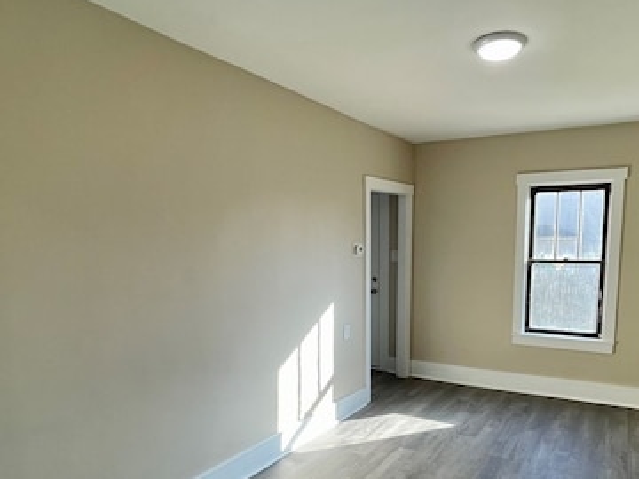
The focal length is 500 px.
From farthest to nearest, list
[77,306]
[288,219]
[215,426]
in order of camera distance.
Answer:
1. [288,219]
2. [215,426]
3. [77,306]

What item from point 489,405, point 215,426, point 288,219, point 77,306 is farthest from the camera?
point 489,405

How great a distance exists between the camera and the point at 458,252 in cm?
484

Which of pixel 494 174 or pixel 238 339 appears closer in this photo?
pixel 238 339

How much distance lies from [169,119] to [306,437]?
7.56 ft

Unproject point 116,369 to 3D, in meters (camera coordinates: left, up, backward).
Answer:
(0.91, -0.61, -2.35)

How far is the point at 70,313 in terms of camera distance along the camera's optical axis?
219 cm

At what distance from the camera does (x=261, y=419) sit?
3.15m

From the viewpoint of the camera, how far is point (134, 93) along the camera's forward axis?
2.50 metres

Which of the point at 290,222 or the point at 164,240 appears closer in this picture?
the point at 164,240

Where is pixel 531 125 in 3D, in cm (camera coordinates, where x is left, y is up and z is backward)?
(-182, 95, -420)

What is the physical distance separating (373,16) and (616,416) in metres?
3.58

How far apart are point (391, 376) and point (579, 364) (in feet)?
6.26

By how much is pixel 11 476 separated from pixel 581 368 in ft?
13.8

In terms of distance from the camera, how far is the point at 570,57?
266cm

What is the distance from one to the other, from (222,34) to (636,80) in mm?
2396

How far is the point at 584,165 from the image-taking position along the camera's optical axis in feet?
13.7

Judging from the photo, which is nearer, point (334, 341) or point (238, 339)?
point (238, 339)

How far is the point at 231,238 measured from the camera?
296 cm

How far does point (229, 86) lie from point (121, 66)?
668 mm

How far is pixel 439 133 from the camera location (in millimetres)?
4647

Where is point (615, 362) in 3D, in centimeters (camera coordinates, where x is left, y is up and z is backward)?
(-261, -108, -400)

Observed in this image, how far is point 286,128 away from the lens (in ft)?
11.2
